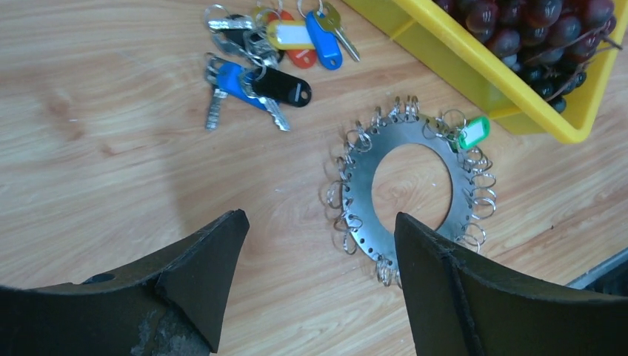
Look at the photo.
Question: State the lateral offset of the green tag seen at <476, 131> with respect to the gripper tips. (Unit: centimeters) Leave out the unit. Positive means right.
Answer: +15.0

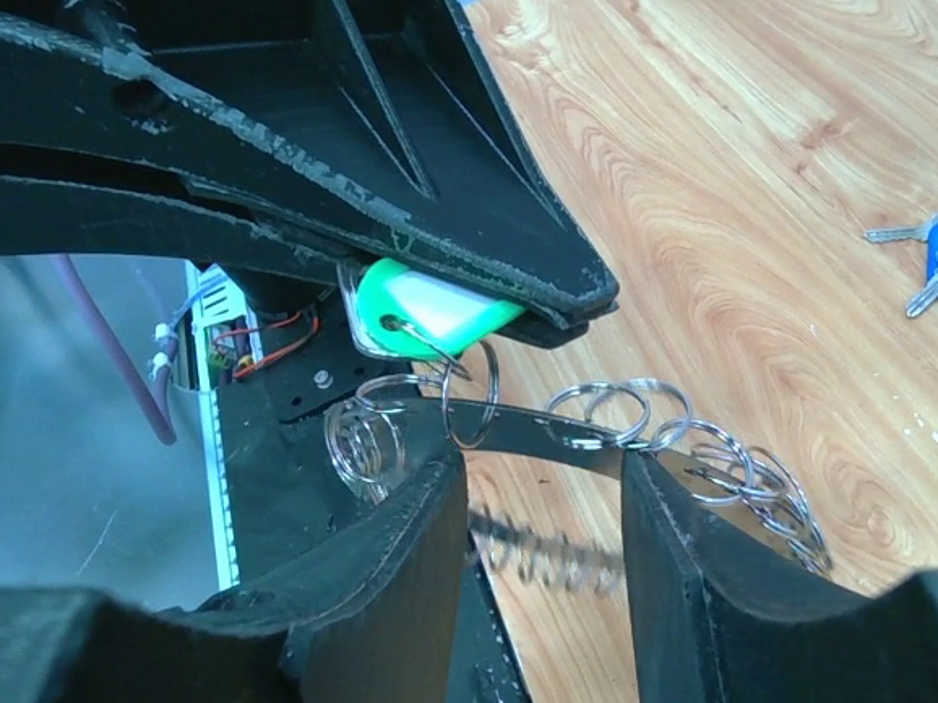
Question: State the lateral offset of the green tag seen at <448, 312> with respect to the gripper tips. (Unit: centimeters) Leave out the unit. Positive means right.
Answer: -1.1

